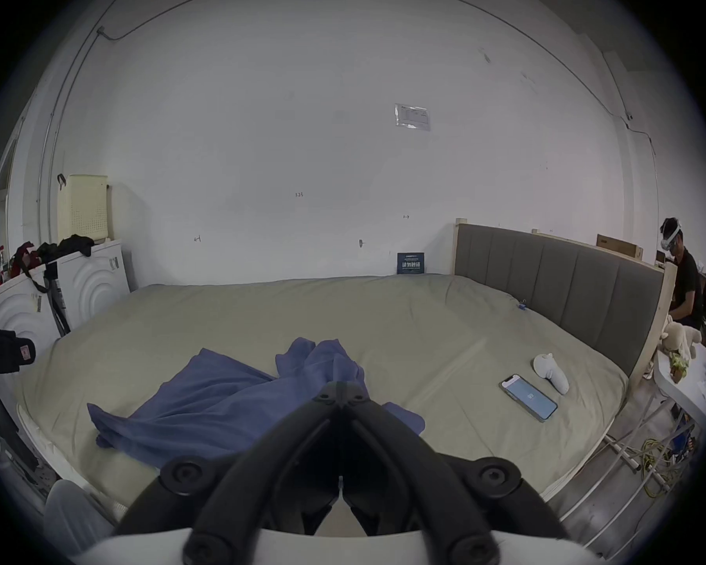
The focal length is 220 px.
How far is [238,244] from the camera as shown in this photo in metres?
1.139

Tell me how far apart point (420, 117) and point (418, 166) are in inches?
12.90

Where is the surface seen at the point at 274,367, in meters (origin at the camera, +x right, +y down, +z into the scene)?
(-0.180, 0.196, 0.467)

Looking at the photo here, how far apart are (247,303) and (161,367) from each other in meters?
0.447

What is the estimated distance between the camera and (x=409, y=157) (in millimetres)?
1137

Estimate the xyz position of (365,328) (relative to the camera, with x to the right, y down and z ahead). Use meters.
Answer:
(0.038, 0.137, 0.650)

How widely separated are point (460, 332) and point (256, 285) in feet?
3.075

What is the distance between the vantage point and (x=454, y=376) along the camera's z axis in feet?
1.431

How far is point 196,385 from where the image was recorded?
13.86 inches

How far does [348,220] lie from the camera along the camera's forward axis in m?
1.198

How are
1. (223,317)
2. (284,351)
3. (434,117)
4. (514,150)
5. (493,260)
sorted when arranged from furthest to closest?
(514,150) > (434,117) > (493,260) > (223,317) > (284,351)

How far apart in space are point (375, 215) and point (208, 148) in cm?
106.8

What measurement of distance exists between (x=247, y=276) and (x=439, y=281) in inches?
41.65

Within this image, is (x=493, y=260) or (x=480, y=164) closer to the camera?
(x=493, y=260)

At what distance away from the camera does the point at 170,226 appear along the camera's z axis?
1033mm

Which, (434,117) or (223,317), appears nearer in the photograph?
(223,317)

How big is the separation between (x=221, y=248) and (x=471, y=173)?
161.5cm

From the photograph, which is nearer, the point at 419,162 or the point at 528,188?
the point at 419,162

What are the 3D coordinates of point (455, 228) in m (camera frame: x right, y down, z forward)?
(0.641, -0.337, 1.274)

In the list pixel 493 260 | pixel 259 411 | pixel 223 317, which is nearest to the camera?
pixel 259 411

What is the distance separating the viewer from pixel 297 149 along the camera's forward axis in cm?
104.7

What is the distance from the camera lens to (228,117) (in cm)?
91.8

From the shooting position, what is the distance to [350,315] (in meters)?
0.740
